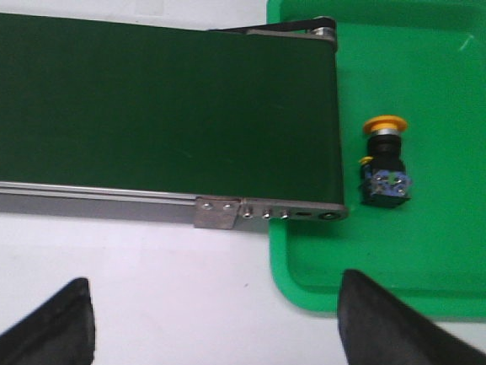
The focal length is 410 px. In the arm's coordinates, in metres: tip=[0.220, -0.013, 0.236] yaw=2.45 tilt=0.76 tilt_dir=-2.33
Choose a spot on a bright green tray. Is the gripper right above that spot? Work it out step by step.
Bright green tray: pixel (412, 56)
Spot straight below the gripper: (206, 345)
Error right in the picture ≈ 0.221 m
Error up in the picture ≈ 0.284 m
Picture right, in the arm's axes = (cos(yaw), sin(yaw)) = (cos(2.45), sin(2.45)) = (-0.770, 0.638)
Picture up, in the arm's axes = (-sin(yaw), cos(yaw)) = (-0.638, -0.770)
Move = error right * picture right + error up * picture up = 0.221 * (-0.770, 0.638) + 0.284 * (-0.638, -0.770) = (-0.351, -0.078) m
Goal = tip + move = (0.220, -0.013) + (-0.351, -0.078) = (-0.131, -0.091) m
Length of the move = sqrt((-0.351)^2 + (-0.078)^2) = 0.360 m
Lined up (within 0.02 m)? 0.360 >= 0.02, so no
